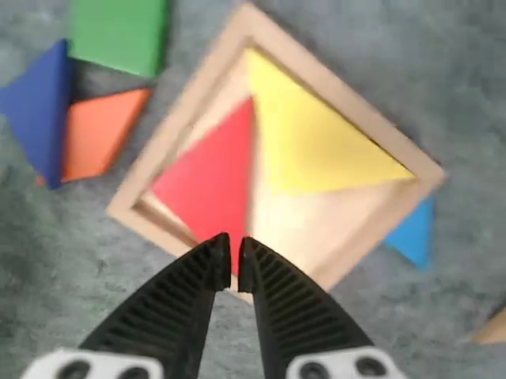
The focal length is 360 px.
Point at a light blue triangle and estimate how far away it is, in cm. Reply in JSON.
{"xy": [414, 229], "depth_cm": 18.9}
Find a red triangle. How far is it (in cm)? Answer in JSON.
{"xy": [208, 179], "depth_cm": 18.2}
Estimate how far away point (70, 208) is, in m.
0.197
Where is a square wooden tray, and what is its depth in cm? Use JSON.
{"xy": [181, 135], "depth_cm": 17.1}
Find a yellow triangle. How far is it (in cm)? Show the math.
Location: (307, 138)
Endpoints: (272, 185), (333, 110)
Apparent span = sqrt((333 - 272)^2 + (185 - 110)^2) = 97 px
Real span: about 4.7 cm
Distance = focal length * real span / apparent span = 360 * 4.7 / 97 = 17.4 cm
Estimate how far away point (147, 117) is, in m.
0.177
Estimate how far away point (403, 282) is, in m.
0.210
